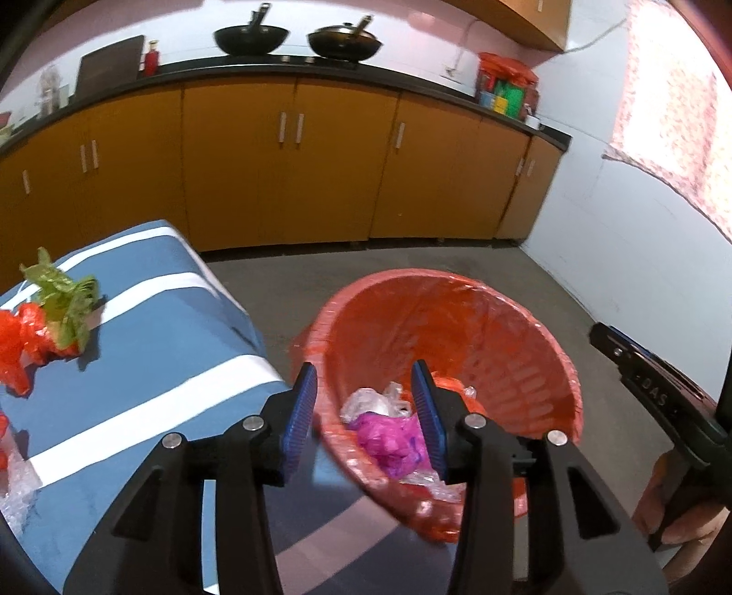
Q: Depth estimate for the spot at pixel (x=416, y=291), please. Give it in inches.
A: approx. 13.1 in
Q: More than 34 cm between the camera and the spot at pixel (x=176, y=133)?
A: yep
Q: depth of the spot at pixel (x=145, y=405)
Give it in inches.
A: approx. 5.6 in
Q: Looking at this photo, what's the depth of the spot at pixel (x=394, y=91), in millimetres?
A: approx. 812 mm
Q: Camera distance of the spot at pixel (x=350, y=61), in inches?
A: approx. 34.3 in
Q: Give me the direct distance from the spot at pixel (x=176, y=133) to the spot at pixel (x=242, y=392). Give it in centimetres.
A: approx. 92.5 cm
